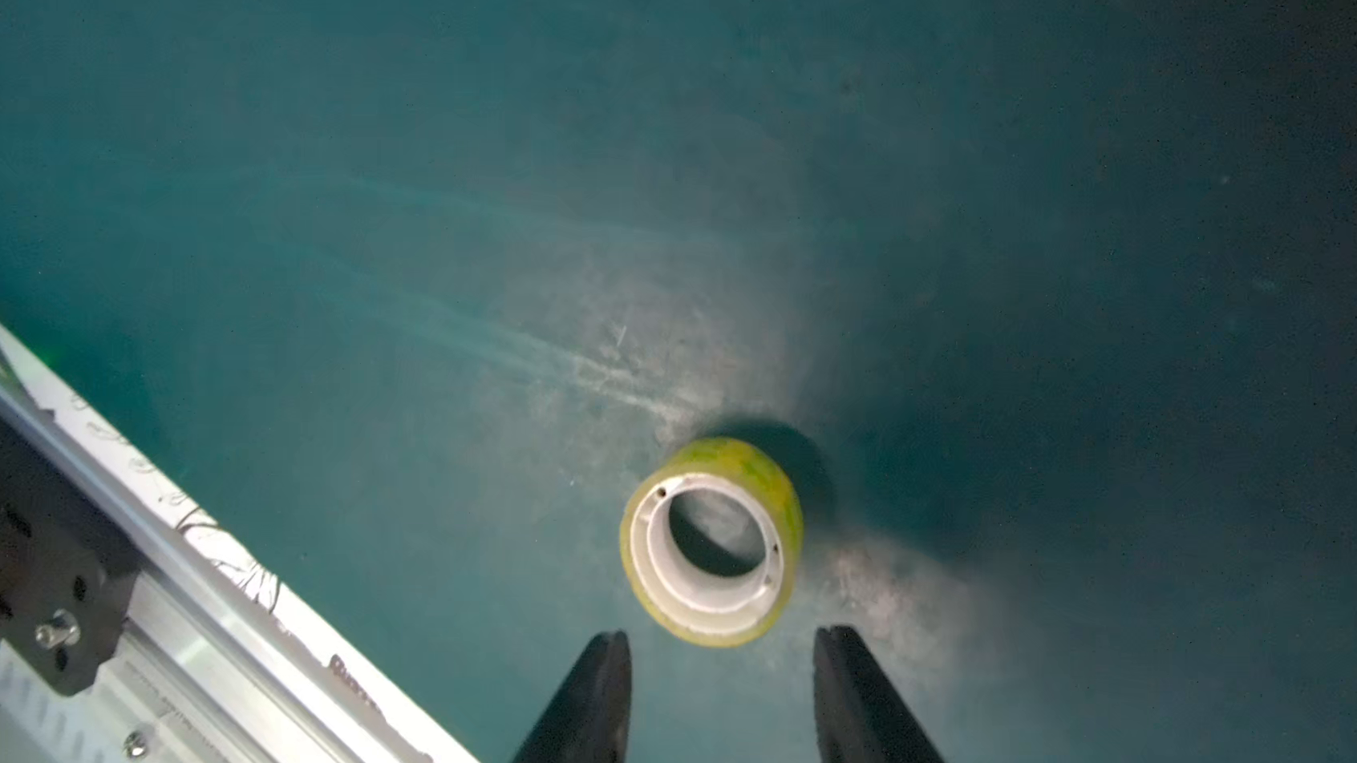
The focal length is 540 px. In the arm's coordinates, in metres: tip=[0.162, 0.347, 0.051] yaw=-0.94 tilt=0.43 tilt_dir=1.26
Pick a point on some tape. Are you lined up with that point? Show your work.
Tape: pixel (711, 541)
Where the gripper would land: (741, 601)
Error right in the picture ≈ -0.011 m
Error up in the picture ≈ 0.007 m
Picture right, in the arm's axes = (cos(yaw), sin(yaw)) = (cos(-0.94), sin(-0.94)) = (0.590, -0.808)
Picture up, in the arm's axes = (-sin(yaw), cos(yaw)) = (0.808, 0.590)
Move = error right × picture right + error up × picture up = -0.011 × (0.590, -0.808) + 0.007 × (0.808, 0.590) = (-0.001, 0.013) m
Goal = tip + move = (0.162, 0.347) + (-0.001, 0.013) = (0.161, 0.360) m
Length of the move = √((-0.001)² + 0.013²) = 0.013 m
Lined up (within 0.02 m)? 0.013 < 0.02, so yes
